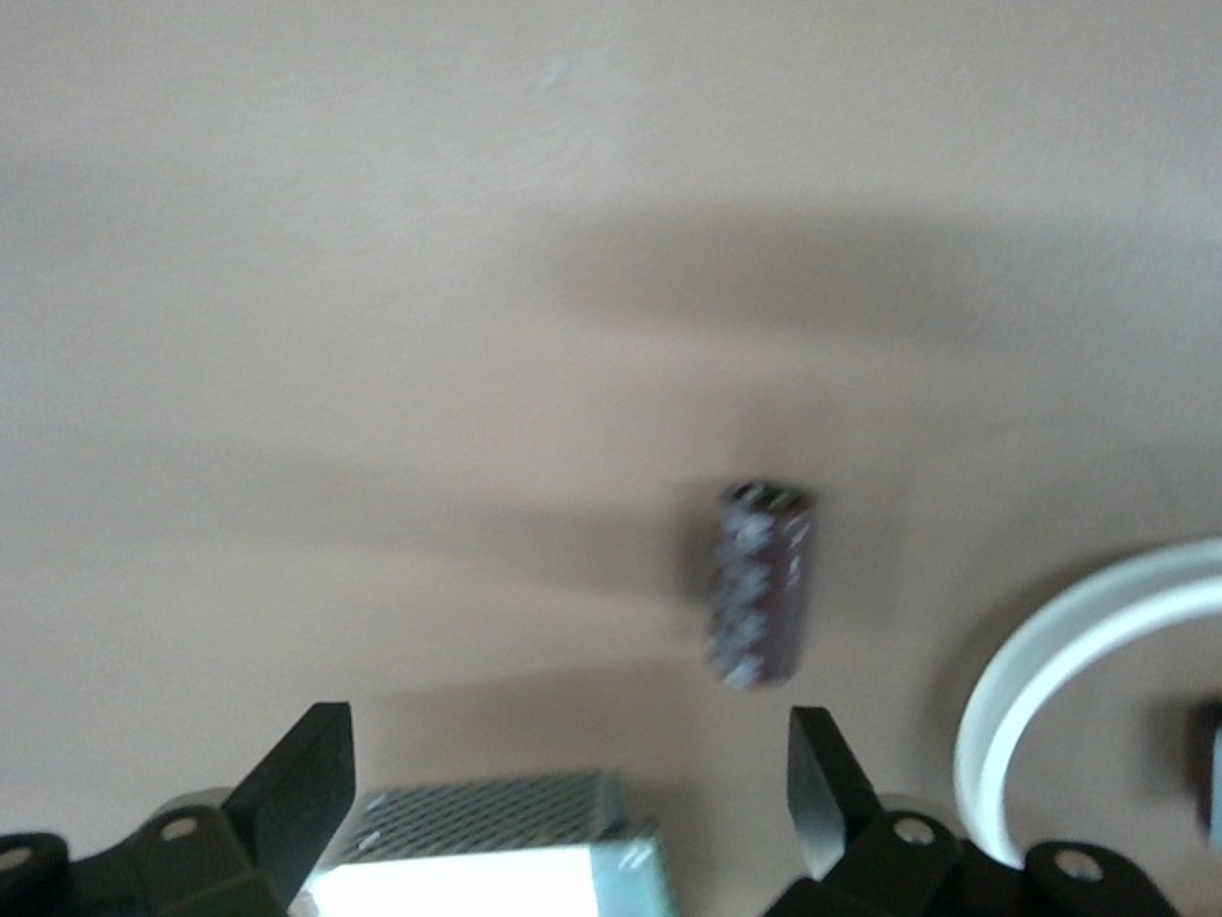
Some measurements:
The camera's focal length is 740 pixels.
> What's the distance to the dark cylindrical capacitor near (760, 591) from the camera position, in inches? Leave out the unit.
9.5
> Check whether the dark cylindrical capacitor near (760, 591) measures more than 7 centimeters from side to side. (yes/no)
no
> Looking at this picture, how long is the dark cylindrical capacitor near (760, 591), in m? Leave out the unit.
0.068
